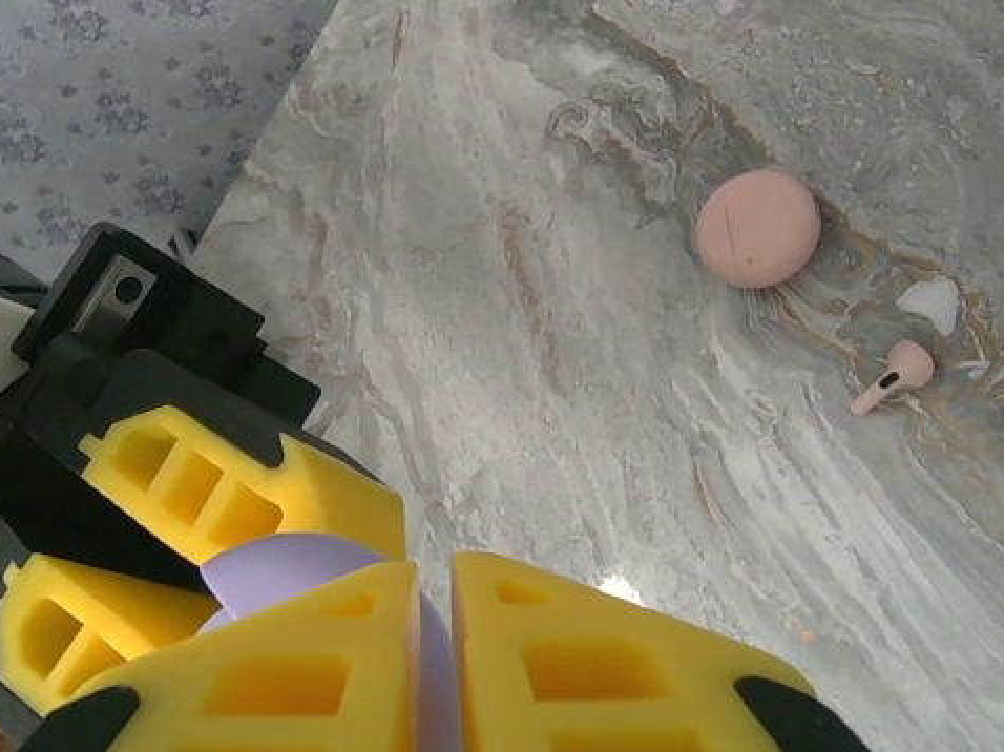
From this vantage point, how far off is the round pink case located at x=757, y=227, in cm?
It's about 32.8cm away.
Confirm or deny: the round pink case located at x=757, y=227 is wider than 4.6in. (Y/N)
N
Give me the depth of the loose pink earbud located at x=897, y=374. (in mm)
The loose pink earbud located at x=897, y=374 sits about 282mm away.
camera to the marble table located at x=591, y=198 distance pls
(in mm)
Close to 423mm.
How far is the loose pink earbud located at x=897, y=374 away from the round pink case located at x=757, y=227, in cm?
Roughly 7.7cm in a straight line.
